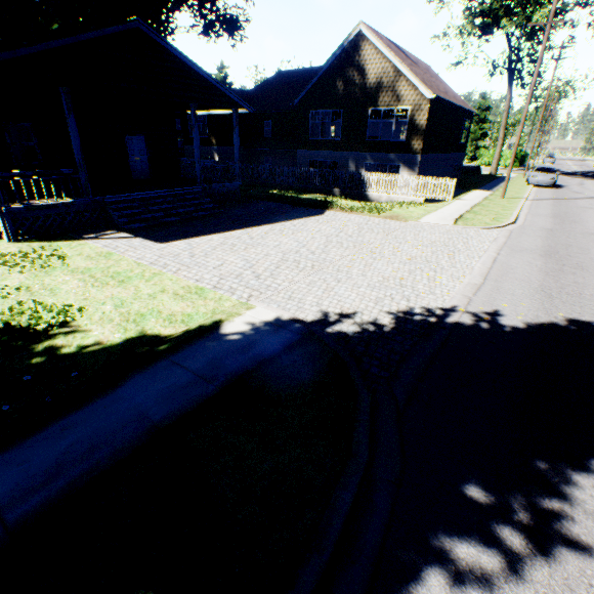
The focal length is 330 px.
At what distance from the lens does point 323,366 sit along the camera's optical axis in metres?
4.80

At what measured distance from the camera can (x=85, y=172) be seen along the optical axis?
439 inches

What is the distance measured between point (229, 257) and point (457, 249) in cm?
716

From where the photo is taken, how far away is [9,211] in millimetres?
9856

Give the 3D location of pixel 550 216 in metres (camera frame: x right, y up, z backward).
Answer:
(12.53, 3.99, -16.23)

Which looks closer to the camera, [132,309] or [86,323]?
[86,323]

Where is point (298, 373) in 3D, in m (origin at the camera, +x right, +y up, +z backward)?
(0.02, -1.07, -4.64)

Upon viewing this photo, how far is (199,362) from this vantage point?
15.8 feet

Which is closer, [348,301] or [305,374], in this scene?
[305,374]

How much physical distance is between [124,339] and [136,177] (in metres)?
15.3

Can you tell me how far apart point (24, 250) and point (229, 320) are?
25.9 feet

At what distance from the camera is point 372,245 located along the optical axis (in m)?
10.8

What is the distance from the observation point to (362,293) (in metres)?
7.21

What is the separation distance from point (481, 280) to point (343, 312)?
4.20 metres

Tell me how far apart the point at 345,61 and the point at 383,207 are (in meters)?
13.3

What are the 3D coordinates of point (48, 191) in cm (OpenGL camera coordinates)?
(-1031, 442, -1338)

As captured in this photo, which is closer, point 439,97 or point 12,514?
point 12,514

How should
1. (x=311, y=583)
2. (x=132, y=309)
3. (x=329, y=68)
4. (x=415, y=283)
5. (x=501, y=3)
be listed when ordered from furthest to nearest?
(x=501, y=3), (x=329, y=68), (x=415, y=283), (x=132, y=309), (x=311, y=583)

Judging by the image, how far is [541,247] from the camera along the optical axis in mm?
11084

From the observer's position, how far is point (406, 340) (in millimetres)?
5628

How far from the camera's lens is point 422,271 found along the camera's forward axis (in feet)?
27.9

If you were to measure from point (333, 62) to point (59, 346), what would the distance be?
1018 inches

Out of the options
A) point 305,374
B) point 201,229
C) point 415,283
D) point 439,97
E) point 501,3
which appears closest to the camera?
point 305,374
